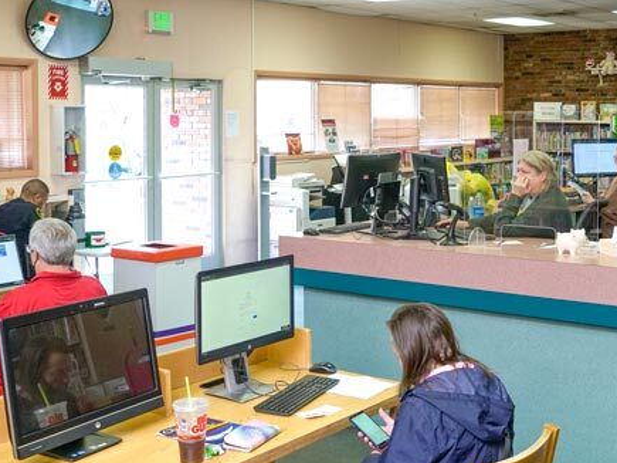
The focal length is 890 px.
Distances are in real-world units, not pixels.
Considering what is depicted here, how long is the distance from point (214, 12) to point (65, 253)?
19.3ft

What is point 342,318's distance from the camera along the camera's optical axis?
5083 millimetres

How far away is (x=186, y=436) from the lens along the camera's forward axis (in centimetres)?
277

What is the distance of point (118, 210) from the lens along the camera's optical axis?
28.7 feet

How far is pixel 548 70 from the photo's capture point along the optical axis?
42.9ft

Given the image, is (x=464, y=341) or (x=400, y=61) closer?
(x=464, y=341)

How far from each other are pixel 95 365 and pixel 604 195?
14.3 ft

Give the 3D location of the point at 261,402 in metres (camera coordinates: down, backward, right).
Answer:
(0.60, -3.28, -0.16)

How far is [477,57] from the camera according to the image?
508 inches

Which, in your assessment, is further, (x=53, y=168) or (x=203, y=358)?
(x=53, y=168)

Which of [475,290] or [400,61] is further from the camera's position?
[400,61]

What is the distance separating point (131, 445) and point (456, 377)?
1085 millimetres

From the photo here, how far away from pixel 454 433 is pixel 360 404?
0.90m

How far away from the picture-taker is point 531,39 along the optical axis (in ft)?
43.4

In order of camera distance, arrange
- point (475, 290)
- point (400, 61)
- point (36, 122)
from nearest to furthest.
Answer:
point (475, 290) → point (36, 122) → point (400, 61)

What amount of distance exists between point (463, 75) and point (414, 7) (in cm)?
278

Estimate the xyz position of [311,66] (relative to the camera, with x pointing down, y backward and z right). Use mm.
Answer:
(-1899, -10180, 41)

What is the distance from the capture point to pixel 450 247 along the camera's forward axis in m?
4.68

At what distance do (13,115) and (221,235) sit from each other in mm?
2569

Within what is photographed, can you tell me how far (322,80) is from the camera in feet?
34.4

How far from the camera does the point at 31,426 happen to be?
2693mm

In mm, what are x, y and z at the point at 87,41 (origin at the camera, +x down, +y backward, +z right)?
(-1657, -7898, -1908)

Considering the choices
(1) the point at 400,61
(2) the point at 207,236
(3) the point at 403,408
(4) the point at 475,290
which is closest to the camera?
(3) the point at 403,408
